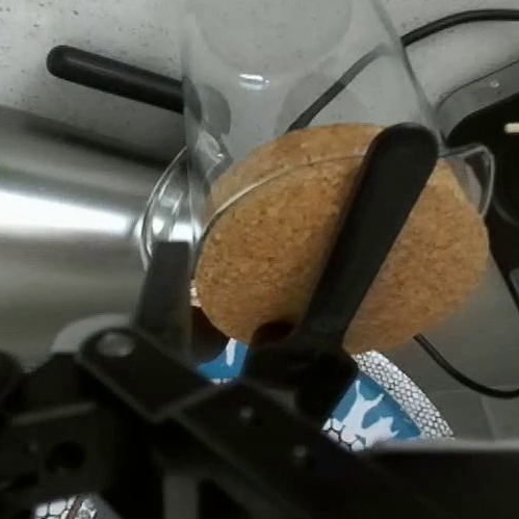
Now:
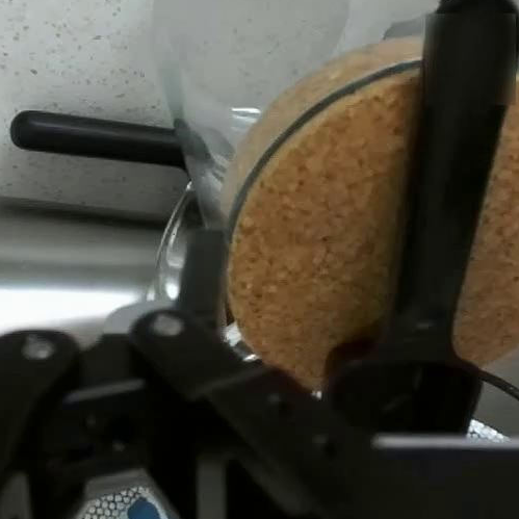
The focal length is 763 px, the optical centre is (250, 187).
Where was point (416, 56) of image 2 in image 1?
[361, 155]
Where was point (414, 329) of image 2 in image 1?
[317, 331]
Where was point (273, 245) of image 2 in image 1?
[232, 255]
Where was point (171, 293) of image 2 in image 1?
[154, 228]
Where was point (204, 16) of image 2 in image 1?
out of view
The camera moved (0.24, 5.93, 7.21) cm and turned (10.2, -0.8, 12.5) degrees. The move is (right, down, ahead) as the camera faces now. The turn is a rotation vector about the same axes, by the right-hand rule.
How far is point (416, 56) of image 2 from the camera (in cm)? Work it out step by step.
In image 1: (361, 155)
Lens distortion: small
Without the rotation = (361, 155) rotated by (-10.2, 0.8, -12.5) degrees = (378, 266)
Disparity in y = 266 - 56 = 210 px
Pixels from centre = 266 - 187 = 79 px
Depth = (focal length * move down - pixels from centre * move ahead) / disparity = (763 * 5.93 - 79 * 7.21) / 210 = (4524.59 - 569.59) / 210 = 3955 / 210 = 18.8 cm
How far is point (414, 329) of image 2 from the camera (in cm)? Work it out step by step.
In image 1: (317, 331)
Lens distortion: small
Without the rotation = (317, 331) rotated by (-10.2, 0.8, -12.5) degrees = (378, 457)
Disparity in y = 457 - 329 = 128 px
Pixels from centre = 457 - 187 = 270 px
Depth = (focal length * move down - pixels from centre * move ahead) / disparity = (763 * 5.93 - 270 * 7.21) / 128 = (4524.59 - 1946.7) / 128 = 2577.89 / 128 = 20.1 cm
